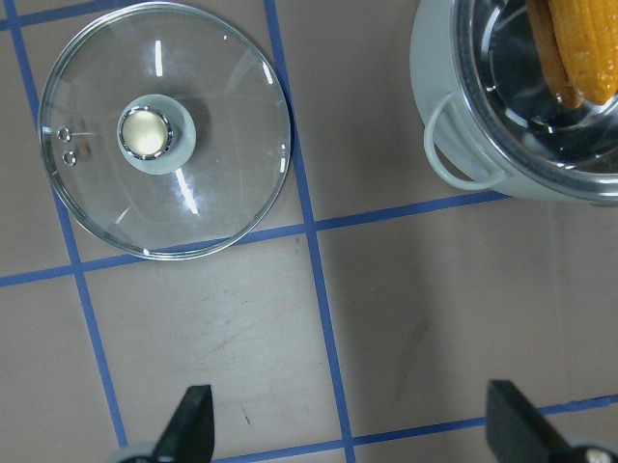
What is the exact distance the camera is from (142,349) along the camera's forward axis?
466 mm

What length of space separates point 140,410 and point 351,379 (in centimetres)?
22.7

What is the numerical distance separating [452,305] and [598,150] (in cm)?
19.2

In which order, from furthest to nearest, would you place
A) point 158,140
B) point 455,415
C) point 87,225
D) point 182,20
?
point 455,415 > point 87,225 > point 182,20 > point 158,140

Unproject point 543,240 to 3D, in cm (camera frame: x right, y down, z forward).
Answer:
(23.0, 1.0, 44.6)

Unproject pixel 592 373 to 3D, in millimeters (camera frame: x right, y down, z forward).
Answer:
(294, 151, 468)

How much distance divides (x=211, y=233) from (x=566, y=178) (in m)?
0.31

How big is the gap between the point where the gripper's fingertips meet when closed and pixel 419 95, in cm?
28.4

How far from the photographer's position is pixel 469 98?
11.78 inches

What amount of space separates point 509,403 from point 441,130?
253 millimetres

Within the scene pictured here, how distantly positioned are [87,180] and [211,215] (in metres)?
0.13

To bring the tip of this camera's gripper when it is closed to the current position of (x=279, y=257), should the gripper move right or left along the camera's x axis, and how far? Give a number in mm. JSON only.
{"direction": "left", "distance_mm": 46}

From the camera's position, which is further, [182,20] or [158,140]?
[182,20]

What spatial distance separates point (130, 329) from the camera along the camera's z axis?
1.516 ft

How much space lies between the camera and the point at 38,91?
425mm

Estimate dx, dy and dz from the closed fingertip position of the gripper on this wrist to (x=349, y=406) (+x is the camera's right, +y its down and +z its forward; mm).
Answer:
(26, 129, 315)

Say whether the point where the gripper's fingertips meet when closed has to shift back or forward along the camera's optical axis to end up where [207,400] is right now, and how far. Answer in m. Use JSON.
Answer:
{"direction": "back", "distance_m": 0.022}

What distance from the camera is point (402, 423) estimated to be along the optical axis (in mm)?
478

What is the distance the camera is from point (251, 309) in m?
0.46

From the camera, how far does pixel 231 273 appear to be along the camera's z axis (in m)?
0.45

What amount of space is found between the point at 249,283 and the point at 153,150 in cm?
16.1

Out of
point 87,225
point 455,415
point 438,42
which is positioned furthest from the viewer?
point 455,415

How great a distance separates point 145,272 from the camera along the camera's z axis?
453 mm

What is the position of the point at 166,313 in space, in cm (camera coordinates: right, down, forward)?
(-15.1, 8.6, 45.9)

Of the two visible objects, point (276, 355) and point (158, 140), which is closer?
point (158, 140)

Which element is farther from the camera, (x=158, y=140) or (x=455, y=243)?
(x=455, y=243)

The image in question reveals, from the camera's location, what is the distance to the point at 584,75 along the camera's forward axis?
0.35 metres
